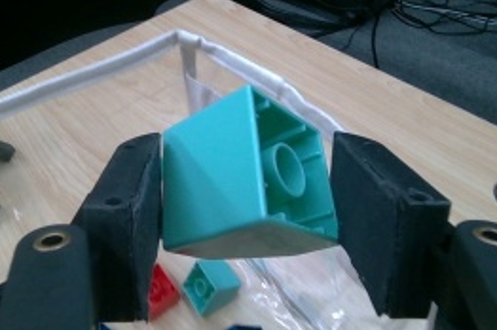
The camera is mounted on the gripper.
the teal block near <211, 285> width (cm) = 4.3
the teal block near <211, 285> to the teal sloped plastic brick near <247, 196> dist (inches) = 10.7
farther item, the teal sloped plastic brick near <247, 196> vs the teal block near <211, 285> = teal block
